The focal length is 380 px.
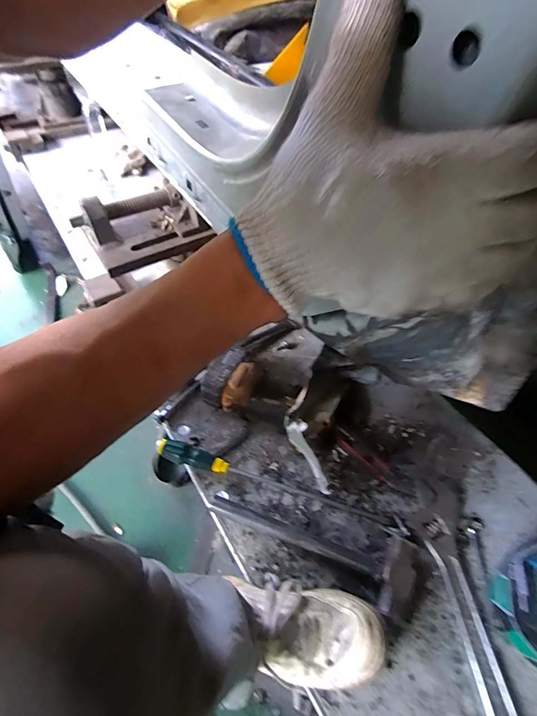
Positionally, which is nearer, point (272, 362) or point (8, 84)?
point (272, 362)

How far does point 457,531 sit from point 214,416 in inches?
18.12

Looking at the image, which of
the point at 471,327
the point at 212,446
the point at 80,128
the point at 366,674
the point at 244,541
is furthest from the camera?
the point at 80,128

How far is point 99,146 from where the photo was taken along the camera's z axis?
1.391 metres

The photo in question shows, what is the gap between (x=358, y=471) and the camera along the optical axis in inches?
26.55

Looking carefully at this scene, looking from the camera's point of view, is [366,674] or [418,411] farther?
[418,411]

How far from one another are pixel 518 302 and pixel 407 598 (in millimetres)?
456

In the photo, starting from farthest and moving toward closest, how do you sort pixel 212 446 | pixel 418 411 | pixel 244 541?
pixel 418 411
pixel 212 446
pixel 244 541

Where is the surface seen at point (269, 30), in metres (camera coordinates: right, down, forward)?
(0.003, -0.643, 0.748)

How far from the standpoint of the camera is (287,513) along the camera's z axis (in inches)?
24.90

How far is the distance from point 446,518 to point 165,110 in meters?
0.707

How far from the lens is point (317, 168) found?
17.2 centimetres

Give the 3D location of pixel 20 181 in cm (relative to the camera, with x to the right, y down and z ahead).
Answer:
(-139.6, -99.3, 214.0)

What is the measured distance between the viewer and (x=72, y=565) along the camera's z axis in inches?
6.62

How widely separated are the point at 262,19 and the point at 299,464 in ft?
2.781

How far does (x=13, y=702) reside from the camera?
13.4 centimetres

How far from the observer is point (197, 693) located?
19.0 centimetres

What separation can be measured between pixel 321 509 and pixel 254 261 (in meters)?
0.548

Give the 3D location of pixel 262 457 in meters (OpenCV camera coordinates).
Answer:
(-0.012, 0.180, 0.685)

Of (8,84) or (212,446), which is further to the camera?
(8,84)

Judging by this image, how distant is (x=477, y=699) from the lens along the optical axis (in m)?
0.497

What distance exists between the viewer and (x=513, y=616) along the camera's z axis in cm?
52.5

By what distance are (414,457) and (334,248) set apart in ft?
1.975
